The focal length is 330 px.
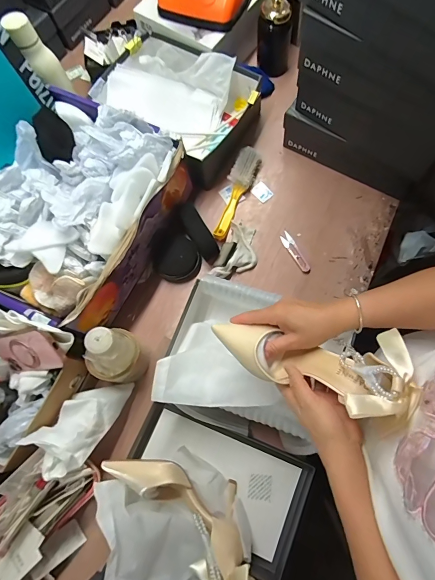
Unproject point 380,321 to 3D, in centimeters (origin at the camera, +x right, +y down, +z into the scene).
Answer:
(21.3, 4.1, 40.1)

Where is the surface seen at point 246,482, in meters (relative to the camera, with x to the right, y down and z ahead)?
(0.056, 0.338, 0.565)

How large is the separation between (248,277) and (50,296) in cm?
35.6

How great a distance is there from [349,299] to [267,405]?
0.207 meters

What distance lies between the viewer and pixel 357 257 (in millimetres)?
665

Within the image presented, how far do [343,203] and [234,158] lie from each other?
0.268 m

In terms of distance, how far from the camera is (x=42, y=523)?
0.530 meters

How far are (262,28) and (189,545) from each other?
1.007m

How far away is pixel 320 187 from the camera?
734 millimetres

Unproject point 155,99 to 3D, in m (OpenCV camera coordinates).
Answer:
(-0.131, -0.430, 0.780)

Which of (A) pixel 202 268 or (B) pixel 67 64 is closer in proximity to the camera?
(A) pixel 202 268

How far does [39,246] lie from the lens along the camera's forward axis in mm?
572

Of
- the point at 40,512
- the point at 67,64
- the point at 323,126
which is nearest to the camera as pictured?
the point at 40,512

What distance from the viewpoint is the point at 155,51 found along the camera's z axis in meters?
0.794

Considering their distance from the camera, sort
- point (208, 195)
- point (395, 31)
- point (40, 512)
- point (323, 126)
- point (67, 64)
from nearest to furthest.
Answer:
point (395, 31) → point (40, 512) → point (323, 126) → point (208, 195) → point (67, 64)

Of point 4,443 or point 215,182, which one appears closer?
point 4,443

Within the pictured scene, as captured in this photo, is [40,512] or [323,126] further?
[323,126]

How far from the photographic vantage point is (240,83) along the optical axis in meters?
0.759

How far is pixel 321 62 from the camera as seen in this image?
1.772ft

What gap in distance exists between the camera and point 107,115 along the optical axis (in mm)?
602

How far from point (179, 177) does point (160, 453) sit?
1.689 feet

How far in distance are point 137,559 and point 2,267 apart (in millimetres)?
479

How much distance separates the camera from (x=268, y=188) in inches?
29.17
